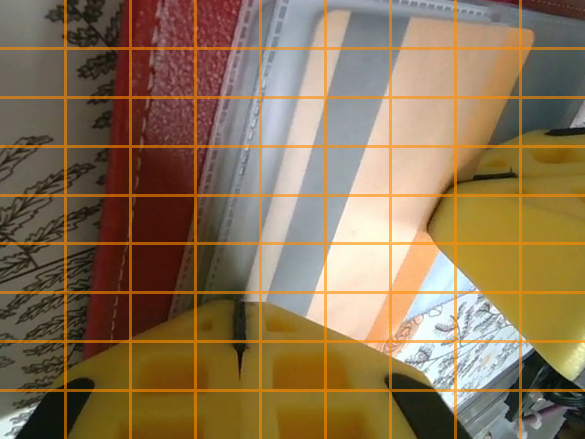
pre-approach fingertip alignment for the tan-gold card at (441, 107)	right 3.9 cm, up 4.1 cm
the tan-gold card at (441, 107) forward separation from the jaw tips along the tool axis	1.6 cm
